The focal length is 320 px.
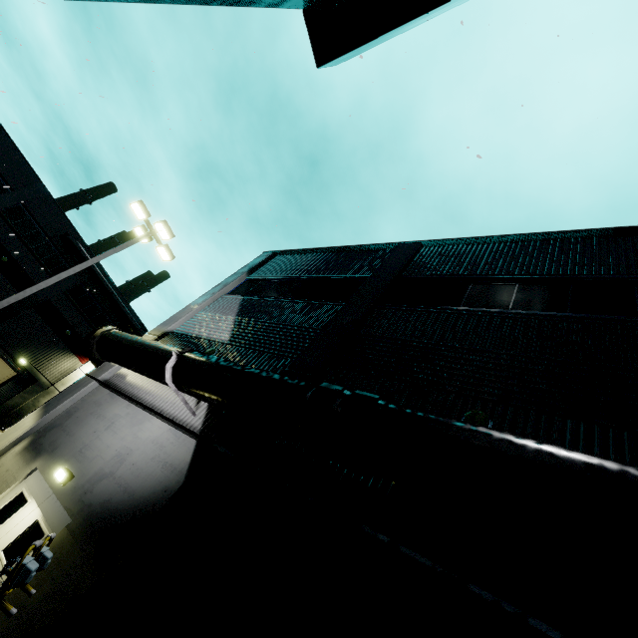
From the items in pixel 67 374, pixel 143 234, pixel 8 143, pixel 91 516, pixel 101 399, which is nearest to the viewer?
pixel 91 516

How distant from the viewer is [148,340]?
9.16 meters

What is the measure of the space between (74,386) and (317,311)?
8923 millimetres

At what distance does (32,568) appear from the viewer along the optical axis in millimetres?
3180

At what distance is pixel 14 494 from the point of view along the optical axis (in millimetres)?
7844

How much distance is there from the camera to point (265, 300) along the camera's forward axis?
12758 millimetres

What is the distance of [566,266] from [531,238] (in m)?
2.01

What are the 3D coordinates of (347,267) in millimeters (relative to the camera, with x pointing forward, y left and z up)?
(12984, -1156, 2090)

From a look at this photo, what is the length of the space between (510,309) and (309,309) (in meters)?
5.95

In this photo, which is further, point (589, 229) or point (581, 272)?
point (589, 229)

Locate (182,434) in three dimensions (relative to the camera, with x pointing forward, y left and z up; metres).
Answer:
(7.70, 3.29, -2.78)

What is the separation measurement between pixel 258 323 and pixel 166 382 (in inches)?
166

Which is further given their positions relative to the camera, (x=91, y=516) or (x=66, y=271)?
(x=66, y=271)

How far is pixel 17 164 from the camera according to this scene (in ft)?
91.2

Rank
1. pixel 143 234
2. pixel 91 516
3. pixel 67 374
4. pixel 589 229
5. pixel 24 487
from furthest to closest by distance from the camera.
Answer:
pixel 67 374, pixel 143 234, pixel 589 229, pixel 24 487, pixel 91 516

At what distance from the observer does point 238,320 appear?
12000mm

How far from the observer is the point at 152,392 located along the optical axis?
969 cm

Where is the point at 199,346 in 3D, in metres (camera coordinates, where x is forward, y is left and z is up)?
(11.22, 4.19, -0.96)

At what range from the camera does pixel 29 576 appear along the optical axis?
3150 millimetres

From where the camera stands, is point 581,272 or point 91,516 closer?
point 91,516

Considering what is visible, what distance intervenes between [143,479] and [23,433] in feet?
19.3

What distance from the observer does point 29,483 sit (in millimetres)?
8039

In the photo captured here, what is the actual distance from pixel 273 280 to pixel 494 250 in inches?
349
